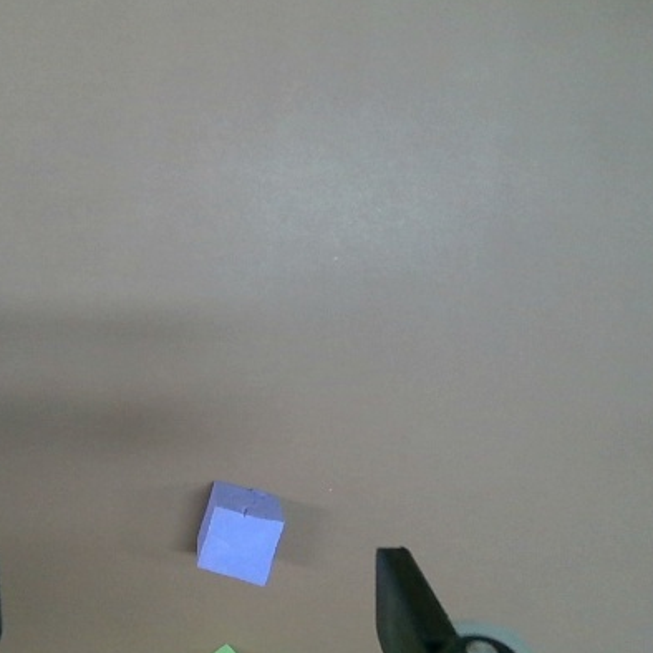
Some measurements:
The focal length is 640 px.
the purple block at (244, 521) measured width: 0.066 meters
